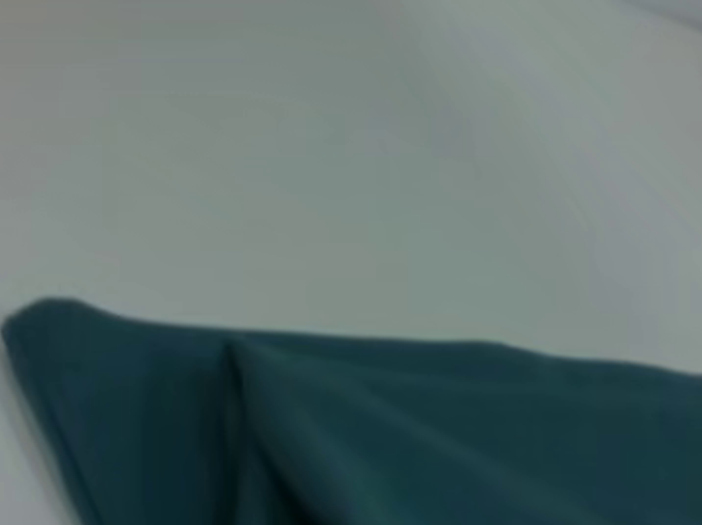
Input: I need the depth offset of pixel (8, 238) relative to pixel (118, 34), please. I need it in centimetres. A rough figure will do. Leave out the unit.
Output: -18
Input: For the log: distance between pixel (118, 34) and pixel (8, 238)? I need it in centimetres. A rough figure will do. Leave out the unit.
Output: 20
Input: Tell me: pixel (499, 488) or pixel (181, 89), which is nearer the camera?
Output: pixel (499, 488)
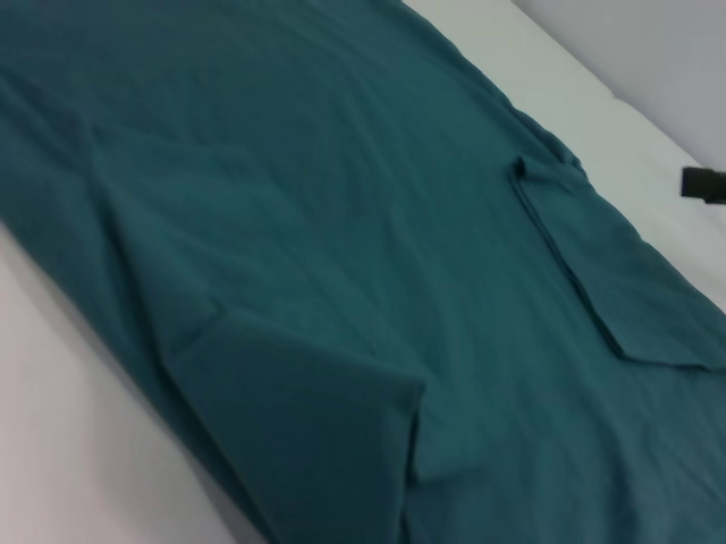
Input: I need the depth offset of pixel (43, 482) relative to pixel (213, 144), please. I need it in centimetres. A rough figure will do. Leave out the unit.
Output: -16
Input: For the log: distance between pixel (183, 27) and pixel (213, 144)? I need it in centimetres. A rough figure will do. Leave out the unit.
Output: 12
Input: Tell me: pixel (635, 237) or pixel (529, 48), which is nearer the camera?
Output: pixel (635, 237)
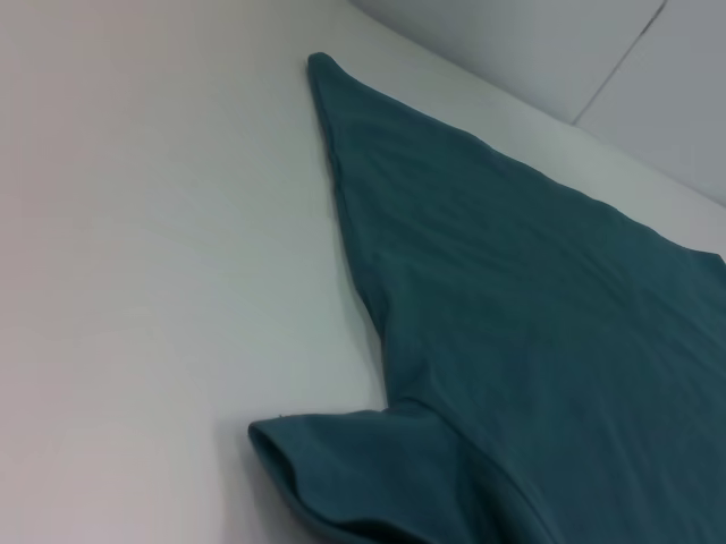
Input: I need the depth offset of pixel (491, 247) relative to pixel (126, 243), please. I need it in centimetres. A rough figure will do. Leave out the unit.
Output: 21
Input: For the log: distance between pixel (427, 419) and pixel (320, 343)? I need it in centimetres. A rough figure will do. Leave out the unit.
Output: 6
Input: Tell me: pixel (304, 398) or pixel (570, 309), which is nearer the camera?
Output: pixel (304, 398)
